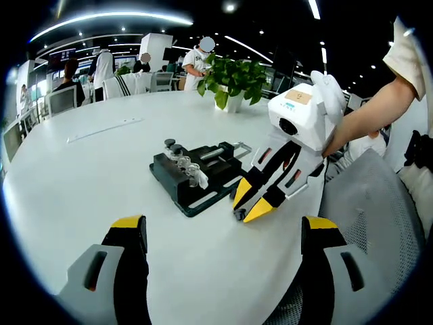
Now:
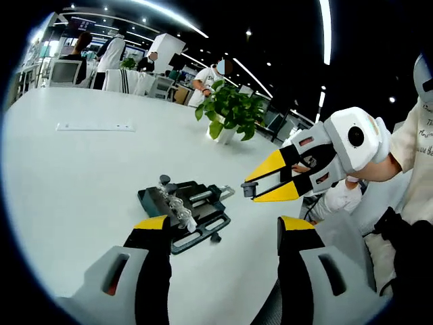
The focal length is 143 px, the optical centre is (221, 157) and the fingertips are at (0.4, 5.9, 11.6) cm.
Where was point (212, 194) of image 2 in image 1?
[224, 151]
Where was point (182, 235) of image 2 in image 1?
[198, 195]
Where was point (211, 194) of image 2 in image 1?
[223, 151]
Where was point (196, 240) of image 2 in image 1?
[214, 199]
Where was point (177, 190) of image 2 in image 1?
[186, 152]
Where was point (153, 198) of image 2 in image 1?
[161, 163]
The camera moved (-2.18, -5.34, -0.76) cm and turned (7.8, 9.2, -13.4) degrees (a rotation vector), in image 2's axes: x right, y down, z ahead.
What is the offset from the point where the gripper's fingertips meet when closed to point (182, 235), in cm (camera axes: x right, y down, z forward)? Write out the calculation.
In image 1: (198, 195)
Lens distortion: too large to triangulate
Depth by eye: about 20.1 cm
Right of the camera: about -6.4 cm
Down from the camera: about 12.7 cm
Offset = (right, down, depth) - fingertips = (-6.4, 12.7, 20.1) - (0.4, 5.9, 11.6) = (-6.8, 6.8, 8.5) cm
Would the fingertips close on that exact spot? no
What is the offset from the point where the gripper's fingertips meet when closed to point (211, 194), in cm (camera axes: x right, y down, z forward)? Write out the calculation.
In image 1: (223, 151)
Lens distortion: small
Without the rotation = (223, 151) rotated by (-7.8, -9.2, 13.4) degrees = (199, 168)
Parallax in y = 168 - 194 = -26 px
Pixels from centre = 168 - 157 = 11 px
Depth = (focal length * move down - pixels from centre * move ahead) / parallax = (143 * (-5.34) - 11 * (-0.76)) / (-26) = (-763.62 - (-8.36)) / (-26) = -755.26 / (-26) = 29.0 cm
Right of the camera: about -2.1 cm
Down from the camera: about 7.8 cm
Offset = (right, down, depth) - fingertips = (-2.1, 7.8, 29.0) - (0.4, 5.9, 11.6) = (-2.5, 1.9, 17.4) cm
Would the fingertips close on that exact spot? no
